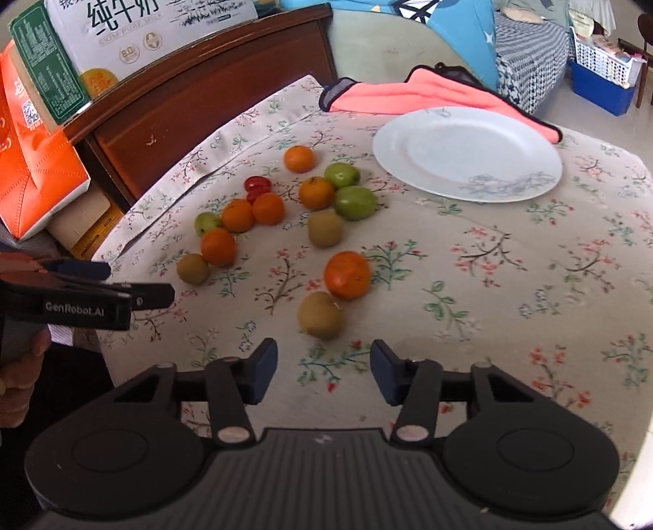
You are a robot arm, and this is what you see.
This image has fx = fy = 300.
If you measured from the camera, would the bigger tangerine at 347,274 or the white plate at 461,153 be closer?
the bigger tangerine
